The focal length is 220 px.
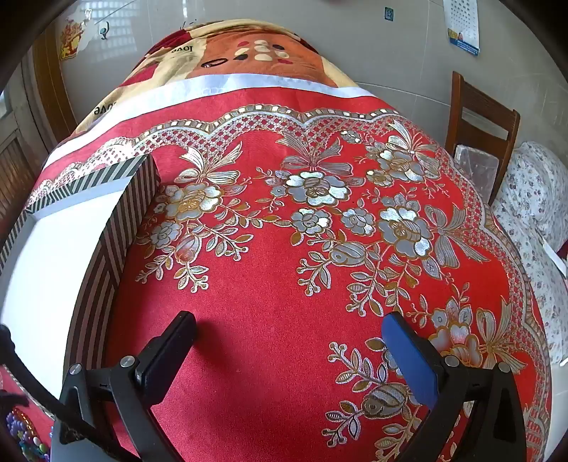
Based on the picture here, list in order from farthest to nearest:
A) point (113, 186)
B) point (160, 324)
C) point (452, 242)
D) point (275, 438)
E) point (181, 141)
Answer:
point (181, 141) → point (113, 186) → point (452, 242) → point (160, 324) → point (275, 438)

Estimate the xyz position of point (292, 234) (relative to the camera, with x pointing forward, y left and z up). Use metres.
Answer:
(0.149, -0.005, 0.012)

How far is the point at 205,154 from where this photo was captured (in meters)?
0.207

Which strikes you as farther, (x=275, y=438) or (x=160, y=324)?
(x=160, y=324)

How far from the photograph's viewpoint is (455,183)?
181 millimetres

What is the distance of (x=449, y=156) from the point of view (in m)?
0.199

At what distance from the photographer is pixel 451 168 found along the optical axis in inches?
7.53

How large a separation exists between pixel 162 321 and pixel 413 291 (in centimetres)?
15.8

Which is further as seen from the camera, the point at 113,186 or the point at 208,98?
the point at 208,98

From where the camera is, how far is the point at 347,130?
8.72 inches

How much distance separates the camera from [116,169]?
0.167 metres

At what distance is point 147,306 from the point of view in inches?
4.65

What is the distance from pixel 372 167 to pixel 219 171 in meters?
0.150

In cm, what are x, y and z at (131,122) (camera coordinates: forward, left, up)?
(21.1, 21.9, 18.4)

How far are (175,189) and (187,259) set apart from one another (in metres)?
0.087

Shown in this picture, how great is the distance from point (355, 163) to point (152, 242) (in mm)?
196

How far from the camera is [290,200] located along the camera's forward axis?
0.169 m
